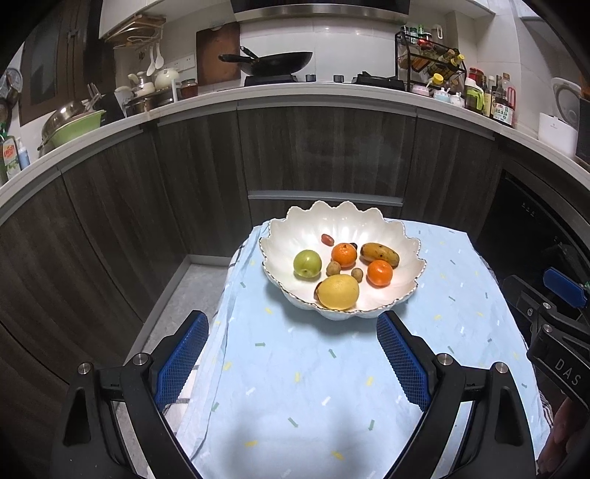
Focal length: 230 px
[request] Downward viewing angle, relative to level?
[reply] around 37°
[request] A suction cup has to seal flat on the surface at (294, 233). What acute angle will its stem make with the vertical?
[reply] around 52°
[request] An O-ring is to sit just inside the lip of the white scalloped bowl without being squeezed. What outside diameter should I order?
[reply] around 27.0 centimetres
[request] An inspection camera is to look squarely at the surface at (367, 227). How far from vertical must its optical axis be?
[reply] around 52°
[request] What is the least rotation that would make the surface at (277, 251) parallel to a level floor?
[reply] around 54°
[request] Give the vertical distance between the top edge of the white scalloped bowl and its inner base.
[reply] around 6.1 centimetres
